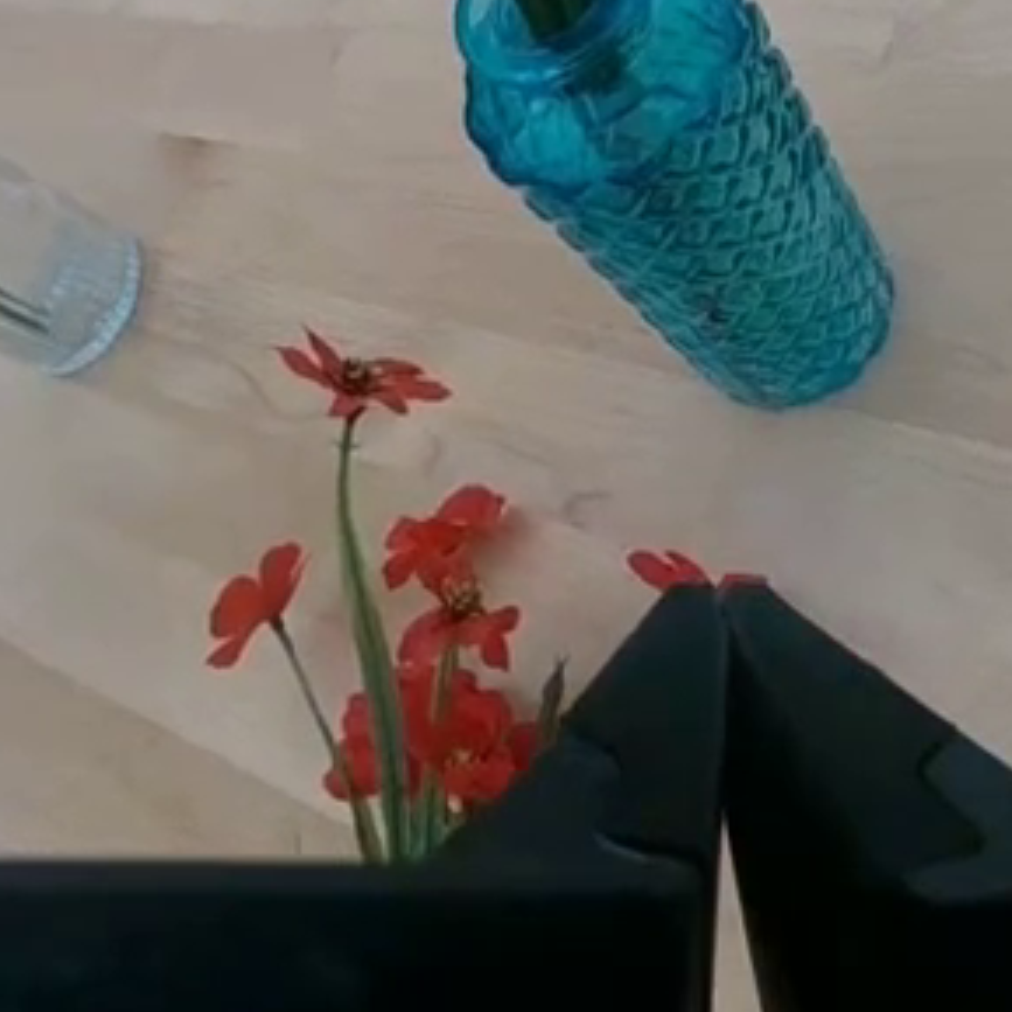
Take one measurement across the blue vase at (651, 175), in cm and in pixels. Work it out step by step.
True span: about 5.0 cm
Edges: (554, 226), (799, 99)
Span in pixels = sqrt((799 - 554)^2 + (226 - 99)^2) = 276 px
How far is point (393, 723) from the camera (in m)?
0.267
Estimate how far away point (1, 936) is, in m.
0.034
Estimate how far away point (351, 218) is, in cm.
36.9
